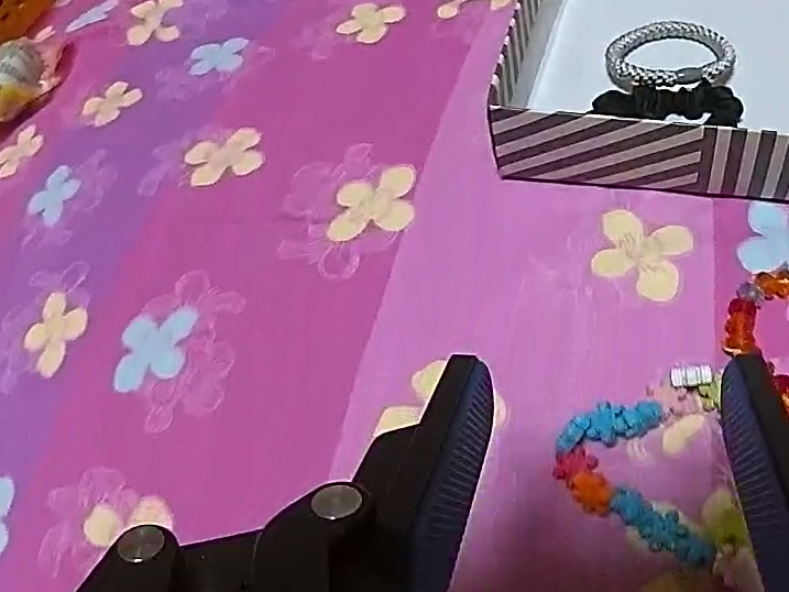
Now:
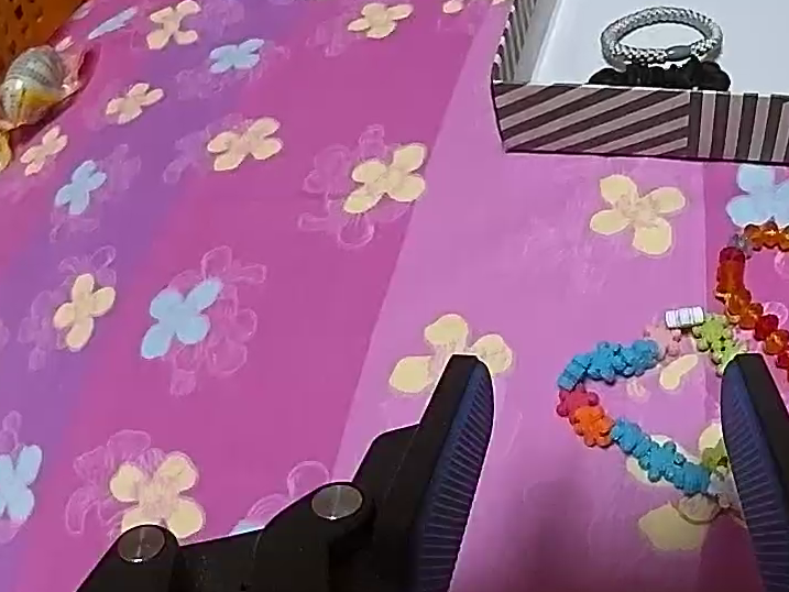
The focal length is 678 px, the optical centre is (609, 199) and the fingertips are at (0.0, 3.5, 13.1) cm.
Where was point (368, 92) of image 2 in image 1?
[355, 104]
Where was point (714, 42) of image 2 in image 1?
[727, 64]
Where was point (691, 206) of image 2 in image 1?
[700, 248]
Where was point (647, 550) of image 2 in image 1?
out of view
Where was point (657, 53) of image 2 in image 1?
[666, 75]
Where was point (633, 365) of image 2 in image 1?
[635, 427]
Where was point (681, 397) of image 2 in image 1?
[686, 461]
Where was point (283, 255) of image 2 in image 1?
[262, 284]
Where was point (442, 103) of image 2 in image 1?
[434, 120]
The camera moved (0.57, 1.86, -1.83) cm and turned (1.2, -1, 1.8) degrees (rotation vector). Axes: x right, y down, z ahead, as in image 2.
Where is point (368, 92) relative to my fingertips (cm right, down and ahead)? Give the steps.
In image 1: (355, 104)
Lens distortion: small
Corrected for the turn = (355, 104) rotated by (-1.2, 1, -1.8) degrees = (366, 127)
Shift in y = 127 − 92 = 35 px
Pixels from centre = 127 − 199 = -72 px
Depth = (focal length × move down − pixels from centre × move ahead) ÷ shift = (678 × 1.86 − (-72) × (-1.83)) ÷ 35 = (1261.08 − 131.76) ÷ 35 = 1129.32 ÷ 35 = 32.3 cm
Right of the camera ≈ -12.1 cm
Down from the camera ≈ -5.3 cm
Offset = (right, down, depth) − fingertips = (-12.1, -5.3, 32.3) − (0.0, 3.5, 13.1) = (-12.1, -8.8, 19.2) cm
If I closed now, would that point be between the fingertips? no
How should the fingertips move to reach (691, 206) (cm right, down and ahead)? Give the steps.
In image 1: (700, 248)
Lens distortion: small
Corrected for the turn = (700, 248) rotated by (-1.2, 1, -1.8) degrees = (714, 259)
Shift in y = 259 − 206 = 53 px
Pixels from centre = 259 − 199 = 60 px
Depth = (focal length × move down − pixels from centre × move ahead) ÷ shift = (678 × 1.86 − 60 × (-1.83)) ÷ 53 = (1261.08 − (-109.8)) ÷ 53 = 1370.88 ÷ 53 = 25.9 cm
Right of the camera = (x − centre x) × depth ÷ focal length = (691 − 609) × 25.9 ÷ 678 = 3.1 cm
Down from the camera = (y − centre y) × depth ÷ focal length = (206 − 199) × 25.9 ÷ 678 = 0.3 cm
Offset = (right, down, depth) − fingertips = (3.1, 0.3, 25.9) − (0.0, 3.5, 13.1) = (3.1, -3.2, 12.8) cm
If I closed now, would that point be between the fingertips? no
